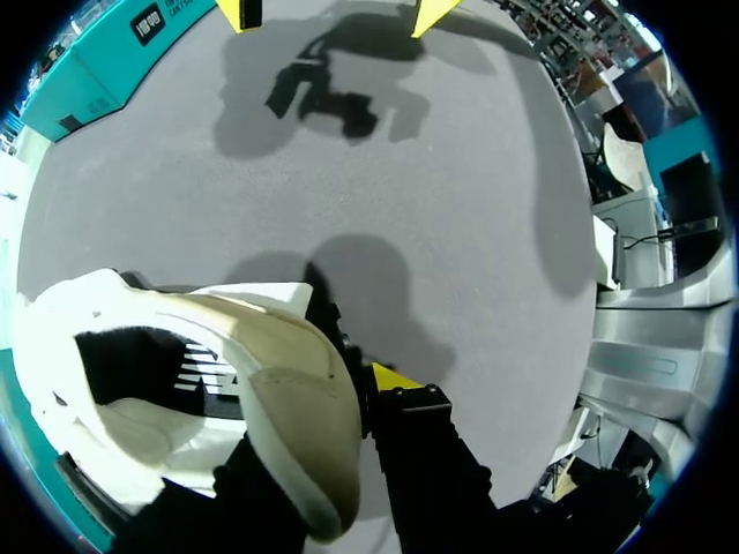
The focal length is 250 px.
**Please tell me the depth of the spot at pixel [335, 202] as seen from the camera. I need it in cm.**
16.0 centimetres

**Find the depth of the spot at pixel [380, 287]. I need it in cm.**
16.0 centimetres

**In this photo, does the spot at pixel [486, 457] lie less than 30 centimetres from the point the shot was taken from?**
Yes

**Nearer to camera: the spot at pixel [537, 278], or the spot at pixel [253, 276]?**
The spot at pixel [253, 276]

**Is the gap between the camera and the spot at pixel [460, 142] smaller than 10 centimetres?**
No

